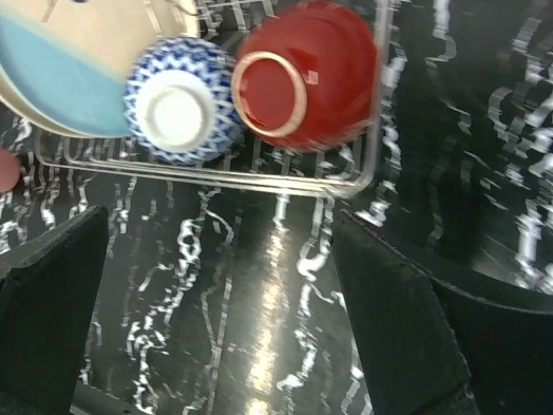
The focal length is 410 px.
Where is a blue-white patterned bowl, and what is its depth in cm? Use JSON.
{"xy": [182, 116], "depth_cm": 33.0}
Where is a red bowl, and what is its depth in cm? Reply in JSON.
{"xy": [304, 72], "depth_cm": 26.9}
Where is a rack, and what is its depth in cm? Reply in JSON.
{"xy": [339, 172], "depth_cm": 36.7}
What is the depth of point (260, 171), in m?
0.403
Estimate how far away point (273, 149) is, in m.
0.400
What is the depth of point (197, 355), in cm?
40.4
